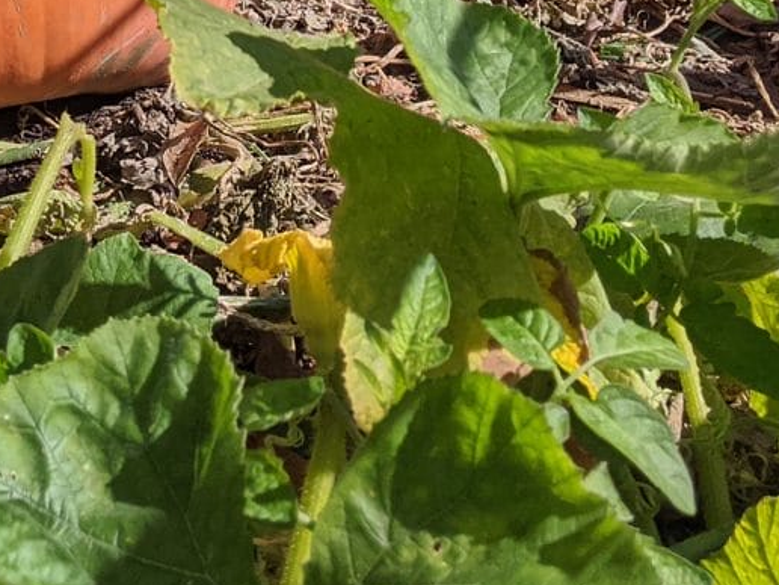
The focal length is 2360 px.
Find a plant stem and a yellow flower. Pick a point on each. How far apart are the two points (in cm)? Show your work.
Plant stem: pixel (702, 437), depth ≈ 150.1 cm
Yellow flower: pixel (302, 281), depth ≈ 154.3 cm
Difference in the image plane ≈ 26.9 cm
Depth difference = 154.3 - 150.1 = 4.2 cm
Straight-line distance = sqrt(difference in the image plane^2 + depth difference^2) = sqrt(26.9^2 + 4.2^2) = 27.2 cm
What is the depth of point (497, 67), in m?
1.486
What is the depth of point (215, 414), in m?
1.328
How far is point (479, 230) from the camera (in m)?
1.460
